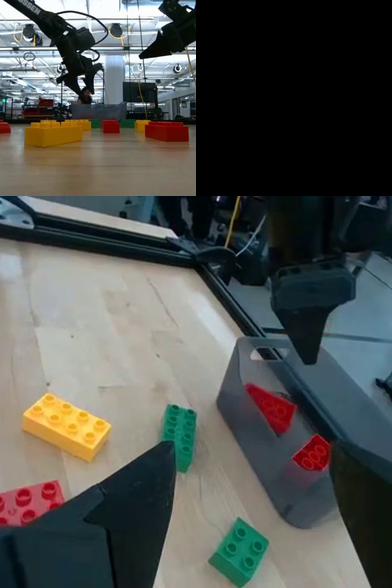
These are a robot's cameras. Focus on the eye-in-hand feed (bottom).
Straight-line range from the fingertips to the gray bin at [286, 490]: 23 centimeters.
